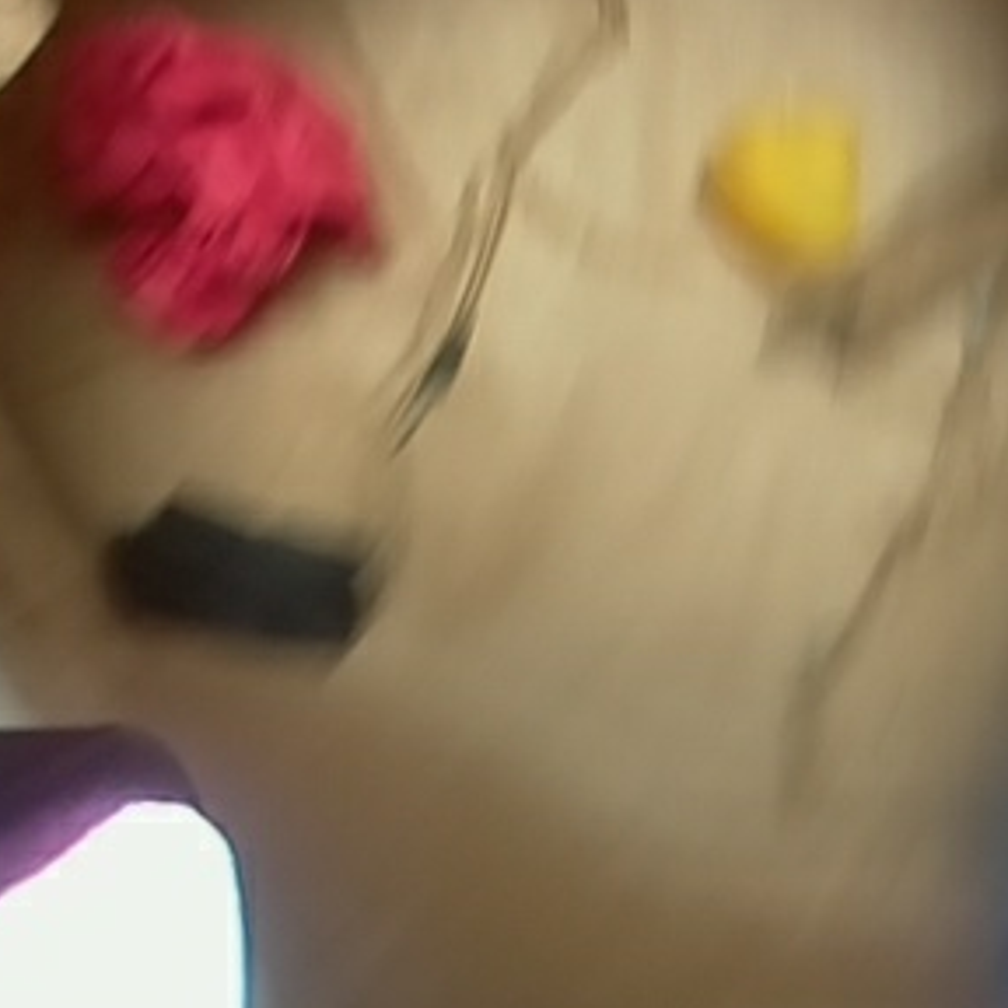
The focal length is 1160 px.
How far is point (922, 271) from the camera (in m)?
0.255
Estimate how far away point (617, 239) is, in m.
0.250
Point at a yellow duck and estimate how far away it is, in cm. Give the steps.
Pixel: (782, 187)
Endpoints: (782, 110), (782, 278)
Apparent size = 278 - 110 = 168 px
Real size ≈ 3.7 cm
Distance = focal length × real size / apparent size = 1160 × 3.7 / 168 = 25.5 cm
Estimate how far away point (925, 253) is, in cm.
25.5
